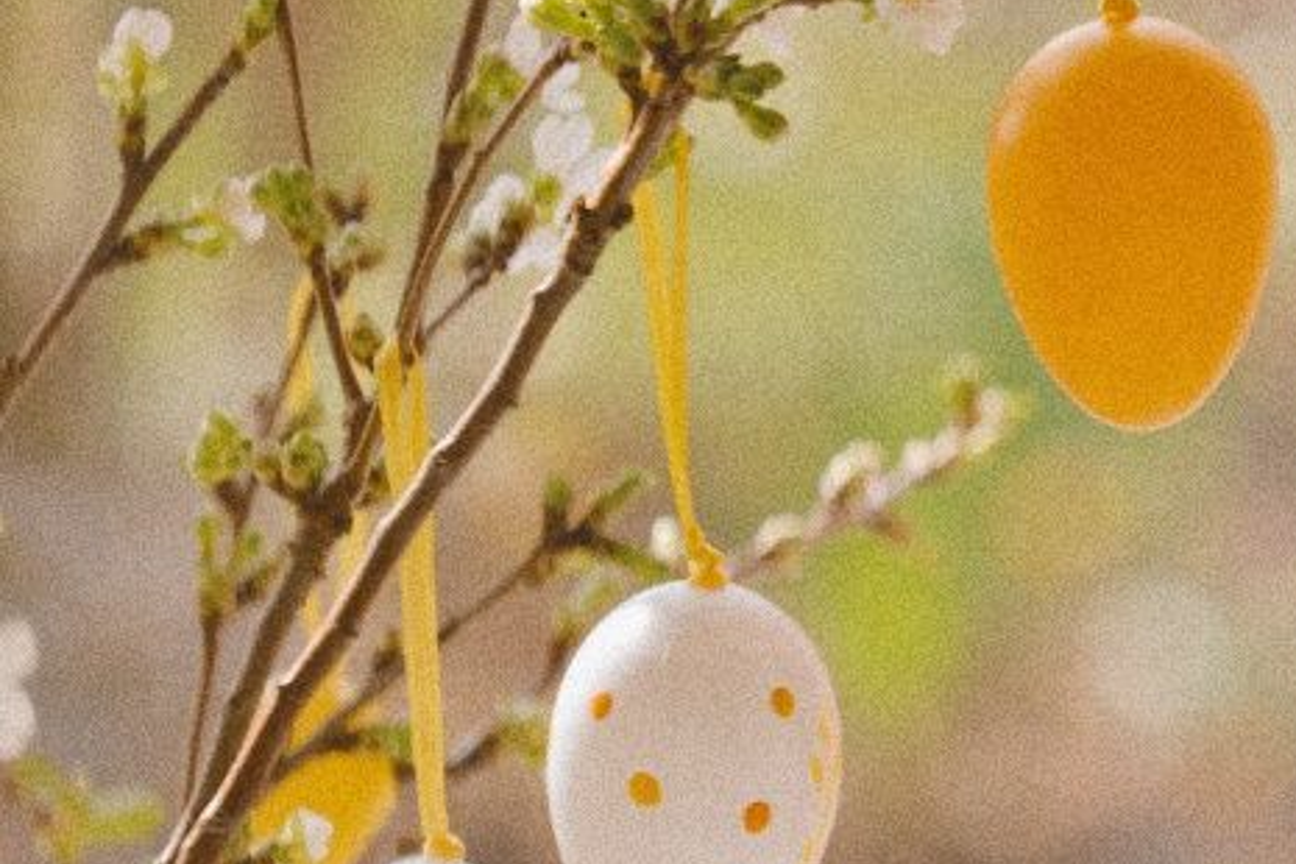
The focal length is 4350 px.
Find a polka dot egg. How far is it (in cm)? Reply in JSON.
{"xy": [692, 776], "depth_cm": 61.7}
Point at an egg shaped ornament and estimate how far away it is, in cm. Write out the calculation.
Location: (1132, 213)
Edge pixels: (1116, 12), (1144, 430)
Apparent span = sqrt((1144 - 1116)^2 + (430 - 12)^2) = 419 px
Real span ≈ 6.0 cm
Depth = focal length * real span / apparent span = 4350 * 6.0 / 419 = 62.3 cm
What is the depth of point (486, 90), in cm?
63.3
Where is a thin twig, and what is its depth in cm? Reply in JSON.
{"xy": [282, 12], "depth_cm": 64.4}
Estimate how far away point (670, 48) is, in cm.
58.6
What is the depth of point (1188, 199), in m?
0.617
